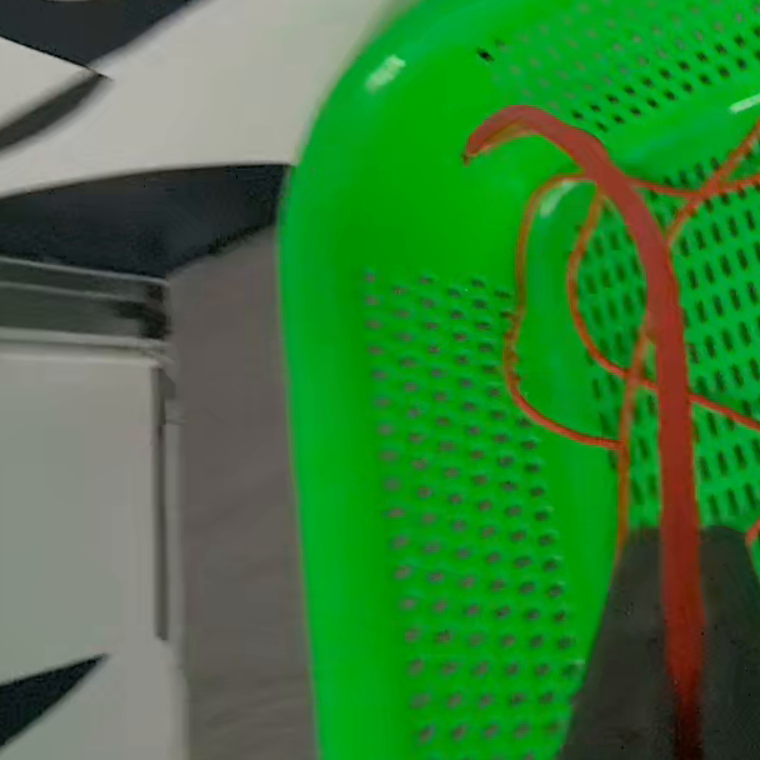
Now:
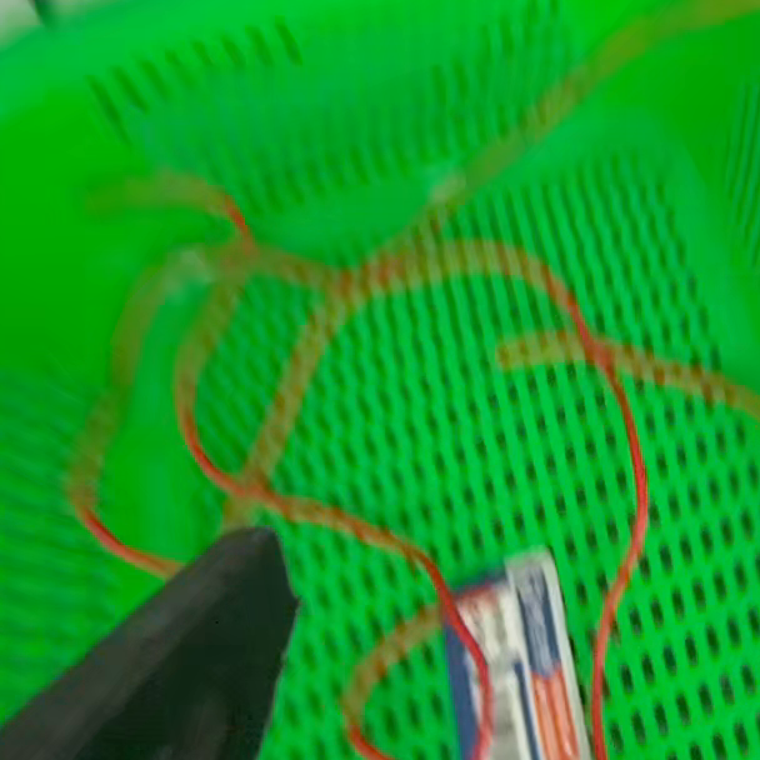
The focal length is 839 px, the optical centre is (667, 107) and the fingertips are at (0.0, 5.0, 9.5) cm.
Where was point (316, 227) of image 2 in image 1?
[656, 148]
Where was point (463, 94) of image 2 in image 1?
out of view
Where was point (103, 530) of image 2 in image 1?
[528, 405]
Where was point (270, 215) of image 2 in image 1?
[617, 139]
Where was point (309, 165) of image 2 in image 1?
[646, 94]
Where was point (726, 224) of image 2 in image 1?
out of view
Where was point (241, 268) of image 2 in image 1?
[600, 188]
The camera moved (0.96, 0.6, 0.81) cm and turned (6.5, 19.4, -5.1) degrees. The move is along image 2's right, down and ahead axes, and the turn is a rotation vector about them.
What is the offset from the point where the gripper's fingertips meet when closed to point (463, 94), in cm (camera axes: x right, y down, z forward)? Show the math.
Same point in image 1: out of view, so can't triangulate
Estimated depth ≈ 27.3 cm
Right of the camera = (x − centre x) × depth / focal length = (463 − 667) × 27.3 / 839 = -6.6 cm
Down from the camera = (y − centre y) × depth / focal length = (94 − 107) × 27.3 / 839 = -0.4 cm
From the fingertips = (right, down, depth) − fingertips = (-6.6, -0.4, 27.3) − (0.0, 5.0, 9.5) = (-6.6, -5.4, 17.8) cm
Would the fingertips close on that exact spot? no
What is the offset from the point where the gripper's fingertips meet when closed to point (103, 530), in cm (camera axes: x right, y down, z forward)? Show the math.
Same point in image 1: (528, 405)
Lens distortion: small, but non-square pixels can throw off triangulation
Estimated depth ≈ 23.8 cm
Right of the camera ≈ -16.1 cm
Down from the camera ≈ 11.3 cm
From the fingertips = (right, down, depth) − fingertips = (-16.1, 11.3, 23.8) − (0.0, 5.0, 9.5) = (-16.1, 6.3, 14.3) cm
Would the fingertips close on that exact spot? no
